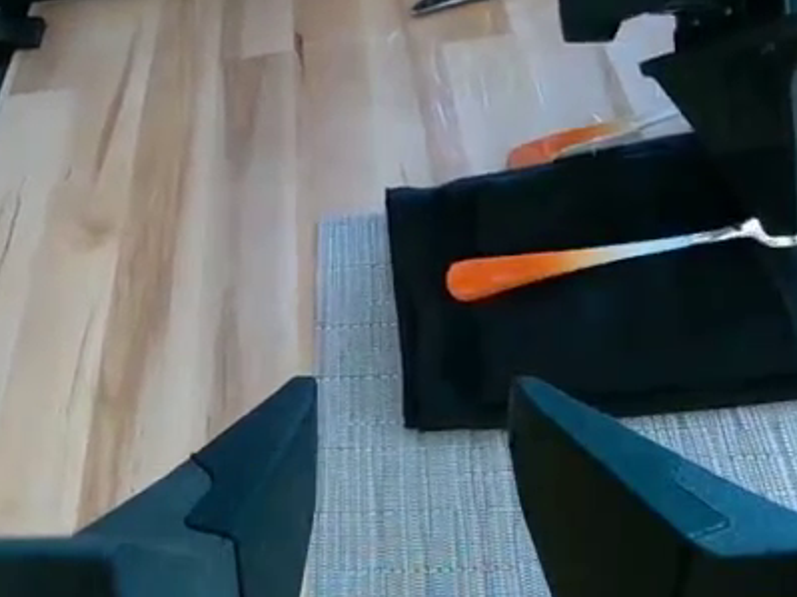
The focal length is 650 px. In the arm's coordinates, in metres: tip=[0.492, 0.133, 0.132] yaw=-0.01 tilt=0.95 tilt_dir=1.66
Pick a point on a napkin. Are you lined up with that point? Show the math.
Napkin: pixel (732, 324)
Spot straight below the gripper: (446, 570)
Gap right in the picture ≈ 0.113 m
Gap up in the picture ≈ 0.082 m
Picture right, in the arm's axes = (cos(yaw), sin(yaw)) = (cos(-0.01), sin(-0.01)) = (1.000, -0.010)
Picture up, in the arm's axes = (-sin(yaw), cos(yaw)) = (0.010, 1.000)
Move = gap right · picture right + gap up · picture up = 0.113 · (1.000, -0.010) + 0.082 · (0.010, 1.000) = (0.114, 0.081) m
Target = tip + move = (0.492, 0.133) + (0.114, 0.081) = (0.606, 0.214) m
Length of the move = √(0.114² + 0.081²) = 0.140 m
Lined up (within 0.02 m)? 0.140 ≥ 0.02, so no
